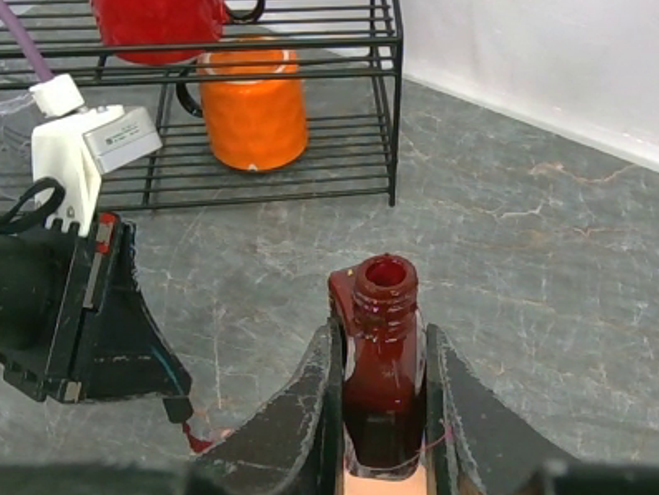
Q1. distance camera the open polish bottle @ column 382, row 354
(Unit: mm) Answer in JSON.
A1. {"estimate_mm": 123}

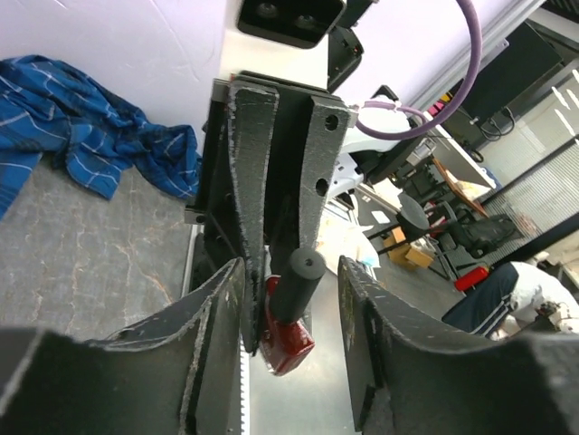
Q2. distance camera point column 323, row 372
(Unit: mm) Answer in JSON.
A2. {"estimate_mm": 679}

